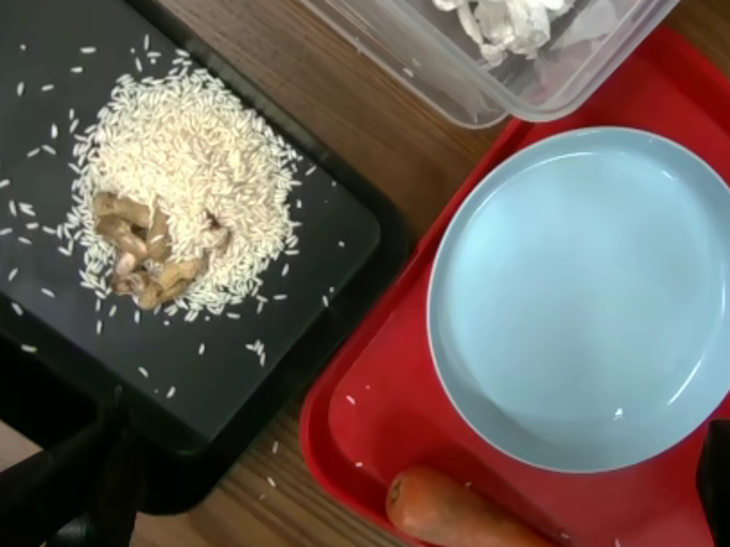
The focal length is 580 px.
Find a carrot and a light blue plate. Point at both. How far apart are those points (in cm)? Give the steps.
Carrot: pixel (463, 517), depth: about 30.0 cm
Light blue plate: pixel (594, 293), depth: about 32.5 cm
Offset across the image: about 13.6 cm
Depth offset = 32.5 - 30.0 = 2.5 cm
Total distance = sqrt(offset across the image^2 + depth offset^2) = sqrt(13.6^2 + 2.5^2) = 13.8 cm
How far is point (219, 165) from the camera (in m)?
0.290
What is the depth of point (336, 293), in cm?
30.6
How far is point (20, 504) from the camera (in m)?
0.068
